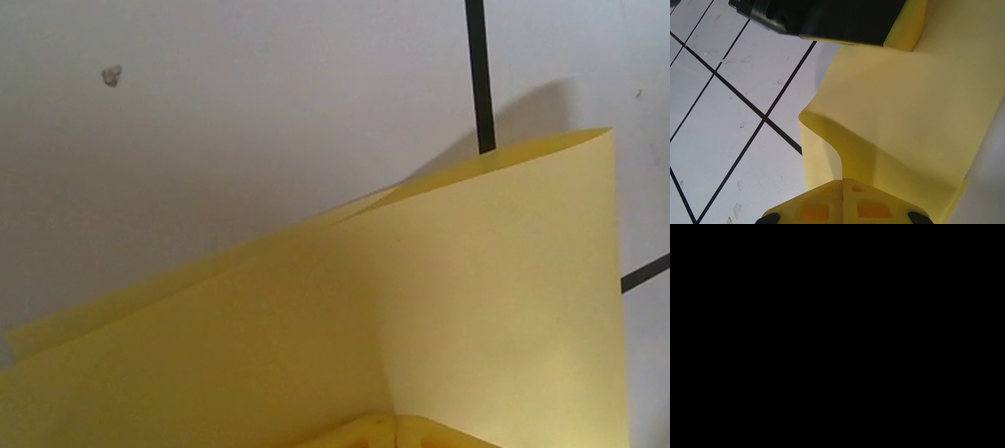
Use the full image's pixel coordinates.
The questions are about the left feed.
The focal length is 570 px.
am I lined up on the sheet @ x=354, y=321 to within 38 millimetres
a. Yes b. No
a
